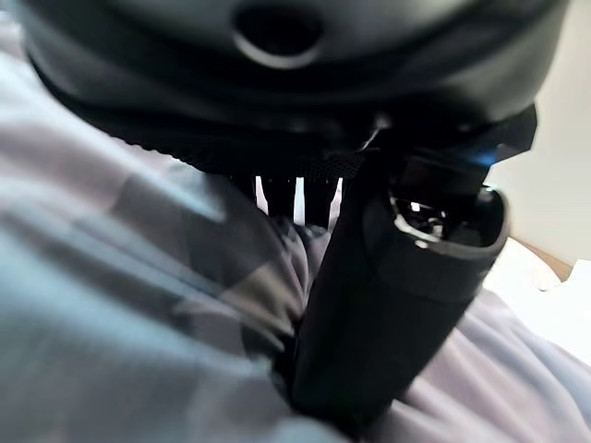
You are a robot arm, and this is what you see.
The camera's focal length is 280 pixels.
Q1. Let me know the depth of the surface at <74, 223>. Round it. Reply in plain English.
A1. The camera is 12cm from the surface at <74, 223>.

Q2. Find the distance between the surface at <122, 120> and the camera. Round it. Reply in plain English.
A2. Maybe 6cm.

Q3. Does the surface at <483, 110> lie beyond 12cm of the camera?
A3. No

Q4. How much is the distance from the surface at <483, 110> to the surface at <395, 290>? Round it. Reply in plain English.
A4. About 5cm apart.

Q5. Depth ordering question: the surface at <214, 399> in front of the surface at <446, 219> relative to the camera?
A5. No

